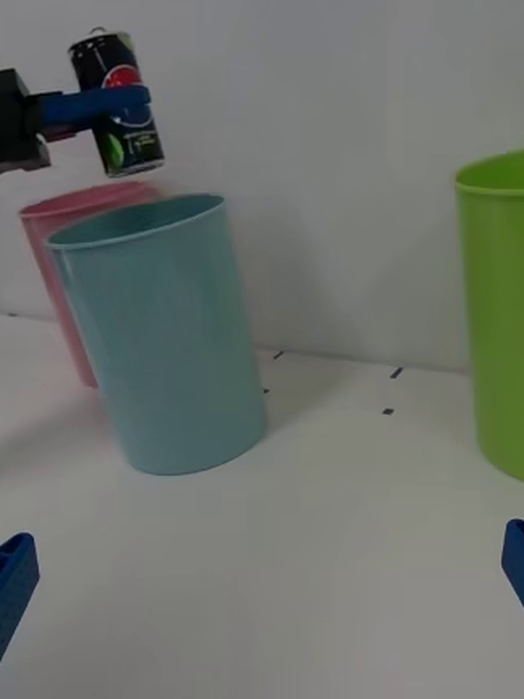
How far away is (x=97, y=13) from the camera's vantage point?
2.223 feet

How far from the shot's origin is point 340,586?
0.416 m

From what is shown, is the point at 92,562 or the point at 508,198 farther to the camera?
the point at 92,562

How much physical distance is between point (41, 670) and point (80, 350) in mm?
407

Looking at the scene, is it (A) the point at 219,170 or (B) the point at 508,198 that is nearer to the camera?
(B) the point at 508,198

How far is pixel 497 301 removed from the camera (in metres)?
0.407

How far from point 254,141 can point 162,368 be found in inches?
10.37

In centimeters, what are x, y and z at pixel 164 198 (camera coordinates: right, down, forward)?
(-9.8, -15.2, 64.6)

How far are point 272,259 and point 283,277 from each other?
0.023 metres

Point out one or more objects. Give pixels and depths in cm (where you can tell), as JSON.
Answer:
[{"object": "can", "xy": [120, 122], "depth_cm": 45.5}, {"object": "pink bin", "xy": [49, 225]}, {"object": "light blue bin", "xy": [164, 335], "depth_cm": 51.6}]

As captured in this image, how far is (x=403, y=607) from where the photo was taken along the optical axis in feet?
1.274

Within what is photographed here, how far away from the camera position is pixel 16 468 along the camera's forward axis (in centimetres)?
64.5

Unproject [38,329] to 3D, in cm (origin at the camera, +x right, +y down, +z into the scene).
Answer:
(-36.5, -3.3, 104.1)

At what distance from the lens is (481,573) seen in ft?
1.300

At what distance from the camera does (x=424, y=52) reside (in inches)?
19.74

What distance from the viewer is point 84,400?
763 millimetres

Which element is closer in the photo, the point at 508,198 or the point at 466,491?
the point at 508,198

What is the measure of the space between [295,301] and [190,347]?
0.219 metres
